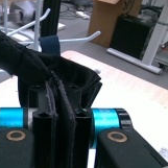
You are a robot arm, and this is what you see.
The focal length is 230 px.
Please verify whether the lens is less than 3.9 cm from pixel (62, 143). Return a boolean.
False

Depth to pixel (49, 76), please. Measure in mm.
About 104 mm.

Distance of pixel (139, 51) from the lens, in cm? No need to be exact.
Close to 215 cm.

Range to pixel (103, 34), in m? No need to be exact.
2.29 m, roughly.

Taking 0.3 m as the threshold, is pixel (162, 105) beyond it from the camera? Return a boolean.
True

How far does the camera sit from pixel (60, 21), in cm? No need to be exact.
Close to 280 cm.

